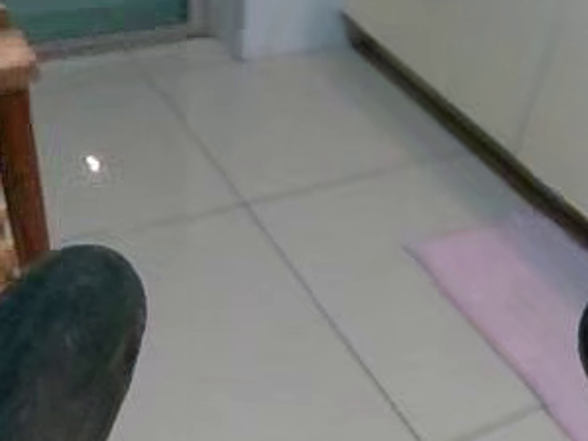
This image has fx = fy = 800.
Pixel (295, 266): more than 2000 millimetres from the lens or not? Write 1 for yes and 0 for no.
0
Let me know the depth of pixel (63, 418). Measure in millimeters.
77 millimetres
Estimate depth: pixel (270, 270). Measure in millimeters.
1167 millimetres
Depth check: is pixel (83, 302) in front of pixel (331, 380) from the camera's point of view? Write 1 for yes and 0 for no.
1
